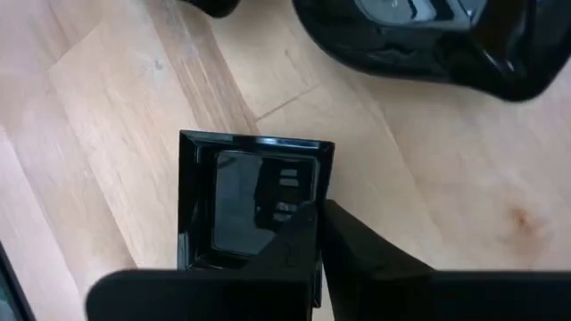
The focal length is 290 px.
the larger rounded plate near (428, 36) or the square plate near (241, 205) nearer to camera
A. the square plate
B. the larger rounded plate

B

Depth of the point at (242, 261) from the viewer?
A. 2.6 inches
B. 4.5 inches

B

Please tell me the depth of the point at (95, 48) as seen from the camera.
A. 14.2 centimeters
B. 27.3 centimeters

A

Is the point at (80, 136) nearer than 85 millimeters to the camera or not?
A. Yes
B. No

B

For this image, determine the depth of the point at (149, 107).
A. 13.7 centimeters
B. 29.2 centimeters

A

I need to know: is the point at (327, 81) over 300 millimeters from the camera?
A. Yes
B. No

B

